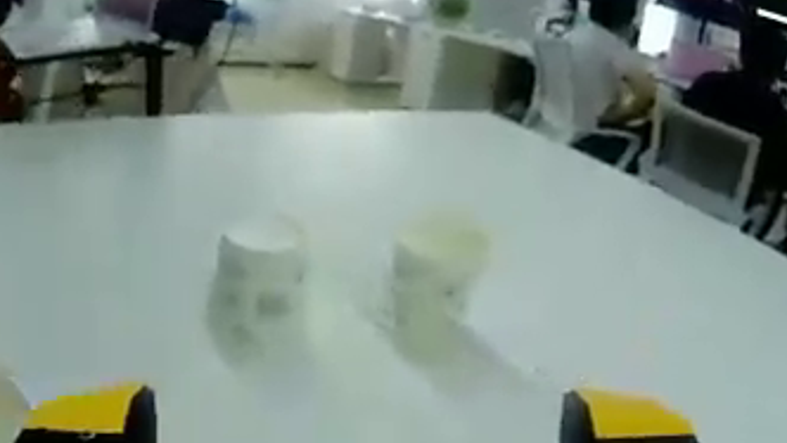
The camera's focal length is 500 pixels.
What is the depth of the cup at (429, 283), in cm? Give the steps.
True span ≈ 5.2 cm
Edges: (393, 271), (467, 296)
Span in pixels = √((467 - 393)² + (296 - 271)²) = 78 px
Depth = focal length · true span / span in pixels = 500 · 5.2 / 78 = 33.3 cm
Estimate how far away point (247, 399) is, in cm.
27.7
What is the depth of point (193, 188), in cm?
54.3
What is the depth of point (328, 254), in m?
0.456
